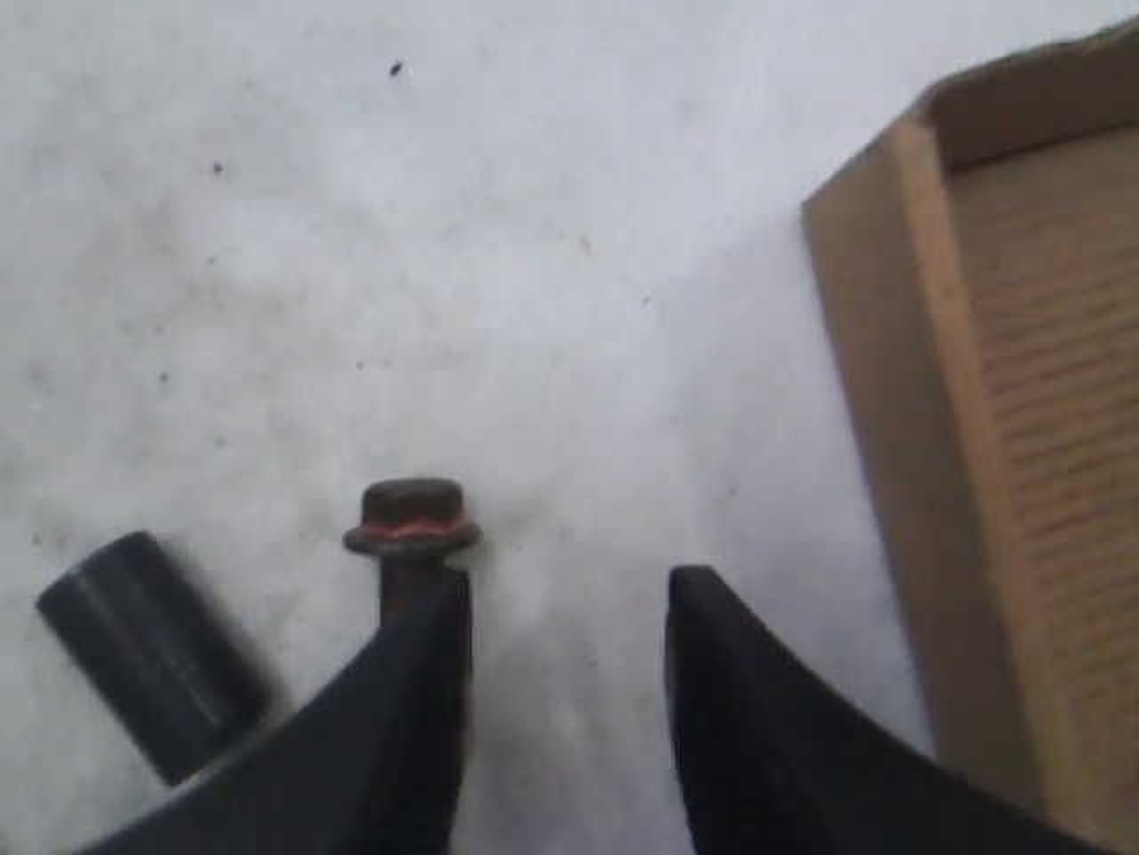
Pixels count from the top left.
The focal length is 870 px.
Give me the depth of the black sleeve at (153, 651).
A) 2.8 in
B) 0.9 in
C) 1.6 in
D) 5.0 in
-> D)
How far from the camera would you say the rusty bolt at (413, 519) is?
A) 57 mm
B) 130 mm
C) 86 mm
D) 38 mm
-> B)
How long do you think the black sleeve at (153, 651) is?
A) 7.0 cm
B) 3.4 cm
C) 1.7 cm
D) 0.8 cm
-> B)
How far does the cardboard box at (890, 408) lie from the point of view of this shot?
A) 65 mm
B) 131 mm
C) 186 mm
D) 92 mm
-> B)
